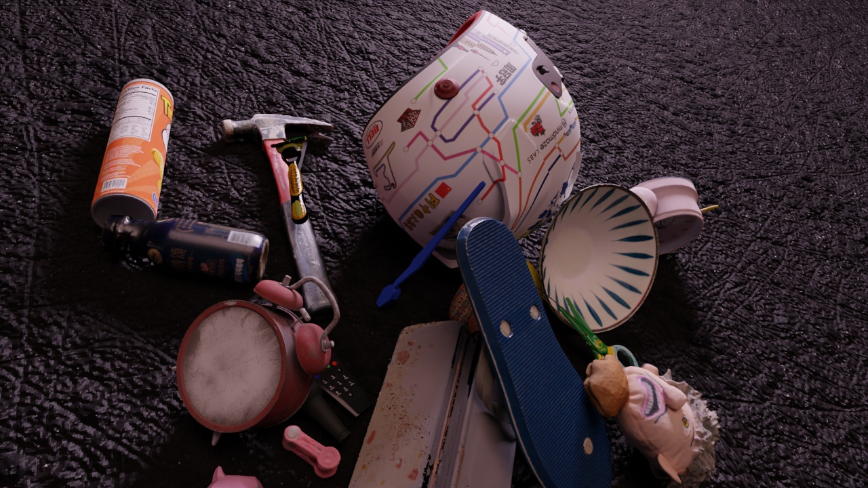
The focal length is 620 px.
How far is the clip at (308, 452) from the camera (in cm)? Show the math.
Opposite edges: (283, 436), (337, 468)
Actual size across the line of sight ≈ 5.5 cm
Size in pixels = √((337 − 283)² + (468 − 436)²) = 63 px
Distance from the camera = focal length × actual size ÷ size in pixels = 620 × 5.5 ÷ 63 = 54.1 cm
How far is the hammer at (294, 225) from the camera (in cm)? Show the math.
Opposite edges: (312, 118), (310, 313)
Actual size across the line of sight ≈ 23.5 cm
Size in pixels = √((312 − 310)² + (313 − 118)²) = 195 px
Distance from the camera = focal length × actual size ÷ size in pixels = 620 × 23.5 ÷ 195 = 74.7 cm
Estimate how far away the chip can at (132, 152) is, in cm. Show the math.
Opposite edges: (144, 78), (122, 216)
Actual size across the line of sight ≈ 16.2 cm
Size in pixels = √((144 − 122)² + (216 − 78)²) = 140 px
Distance from the camera = focal length × actual size ÷ size in pixels = 620 × 16.2 ÷ 140 = 71.7 cm
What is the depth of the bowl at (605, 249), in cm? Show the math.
Opposite edges: (598, 184), (598, 332)
Actual size across the line of sight ≈ 18.1 cm
Size in pixels = 332 − 184 = 148 px
Distance from the camera = focal length × actual size ÷ size in pixels = 620 × 18.1 ÷ 148 = 75.8 cm
